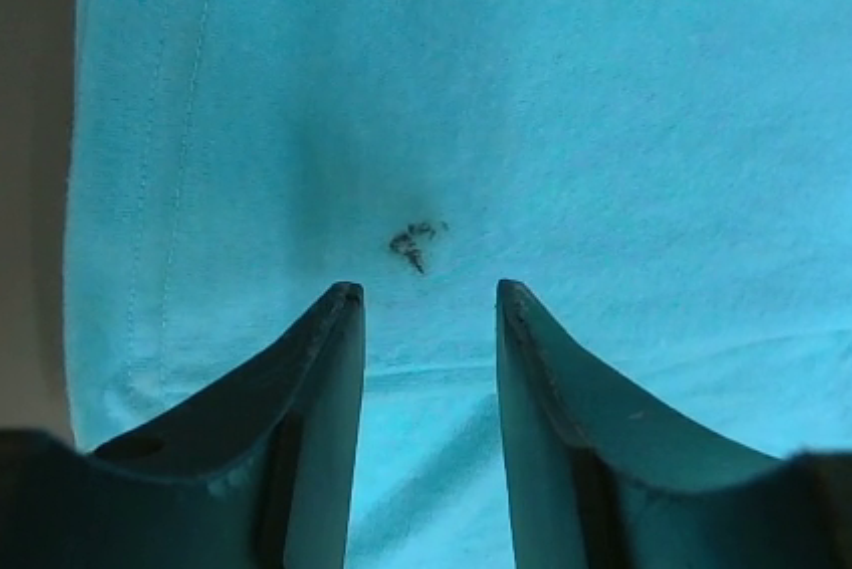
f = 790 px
The sideways correction needed to align the end effector with the cloth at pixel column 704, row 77 is 6.1 centimeters to the right.
The forward offset of the cloth from the gripper's fingertips along the tool axis is 5.2 centimeters.
